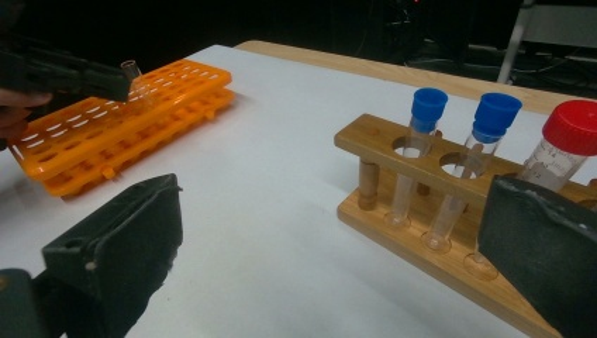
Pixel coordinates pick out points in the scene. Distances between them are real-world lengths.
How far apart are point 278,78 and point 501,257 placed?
1.466ft

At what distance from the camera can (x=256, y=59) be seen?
55.4cm

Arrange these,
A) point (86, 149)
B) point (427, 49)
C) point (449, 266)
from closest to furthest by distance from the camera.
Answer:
point (449, 266) < point (86, 149) < point (427, 49)

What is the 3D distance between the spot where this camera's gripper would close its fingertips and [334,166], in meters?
0.196

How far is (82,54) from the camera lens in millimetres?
923

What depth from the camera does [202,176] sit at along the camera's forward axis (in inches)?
12.63

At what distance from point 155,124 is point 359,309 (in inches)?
11.74

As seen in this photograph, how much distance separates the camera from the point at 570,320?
0.205ft

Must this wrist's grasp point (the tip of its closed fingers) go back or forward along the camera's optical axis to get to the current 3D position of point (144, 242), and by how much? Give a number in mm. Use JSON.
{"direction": "back", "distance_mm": 43}

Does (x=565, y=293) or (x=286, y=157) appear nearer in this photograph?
(x=565, y=293)

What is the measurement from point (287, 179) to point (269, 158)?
1.66 inches

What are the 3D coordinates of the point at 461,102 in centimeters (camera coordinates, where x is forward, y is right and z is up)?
(36.8, 19.9, 8.2)

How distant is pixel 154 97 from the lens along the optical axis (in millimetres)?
371

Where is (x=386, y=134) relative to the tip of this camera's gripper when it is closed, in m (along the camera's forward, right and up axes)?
(0.081, 0.047, 0.030)

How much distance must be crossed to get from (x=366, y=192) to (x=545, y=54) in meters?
2.078

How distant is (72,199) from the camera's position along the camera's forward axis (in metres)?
0.318

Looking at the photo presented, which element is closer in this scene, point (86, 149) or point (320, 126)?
point (86, 149)

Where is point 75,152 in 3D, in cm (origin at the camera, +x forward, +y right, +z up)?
(29.7, -21.7, 1.6)

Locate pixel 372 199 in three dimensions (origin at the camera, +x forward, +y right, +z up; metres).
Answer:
(0.230, 0.057, -0.022)

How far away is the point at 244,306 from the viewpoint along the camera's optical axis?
20.9 centimetres

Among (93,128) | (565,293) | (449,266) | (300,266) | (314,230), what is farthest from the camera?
(93,128)

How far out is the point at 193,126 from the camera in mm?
399

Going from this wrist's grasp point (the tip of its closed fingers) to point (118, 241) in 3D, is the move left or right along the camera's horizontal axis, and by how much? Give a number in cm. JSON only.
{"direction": "left", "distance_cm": 4.5}

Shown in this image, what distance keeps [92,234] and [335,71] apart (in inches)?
18.07

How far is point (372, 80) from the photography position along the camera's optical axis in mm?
435

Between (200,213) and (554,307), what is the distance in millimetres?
259

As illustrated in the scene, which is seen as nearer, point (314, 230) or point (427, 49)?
point (314, 230)
